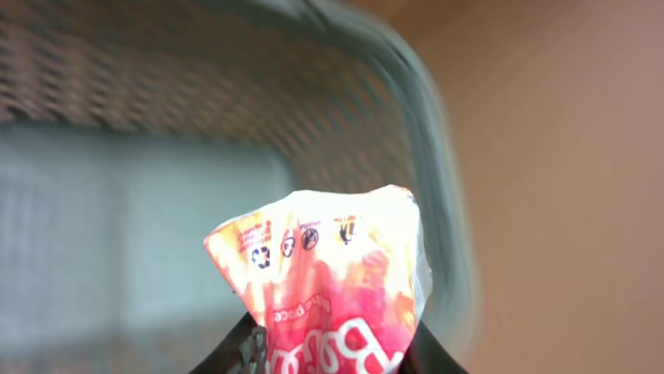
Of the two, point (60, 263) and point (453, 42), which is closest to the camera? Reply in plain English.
That would be point (60, 263).

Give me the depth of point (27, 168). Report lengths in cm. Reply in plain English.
Maybe 32.7 cm.

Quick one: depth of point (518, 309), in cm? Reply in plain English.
It's 40.3 cm away.

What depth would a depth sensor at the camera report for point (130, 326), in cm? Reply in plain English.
The camera is 35.1 cm from point (130, 326).

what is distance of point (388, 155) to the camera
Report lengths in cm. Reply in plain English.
38.2 cm, roughly.

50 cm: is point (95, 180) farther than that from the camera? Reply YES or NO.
NO

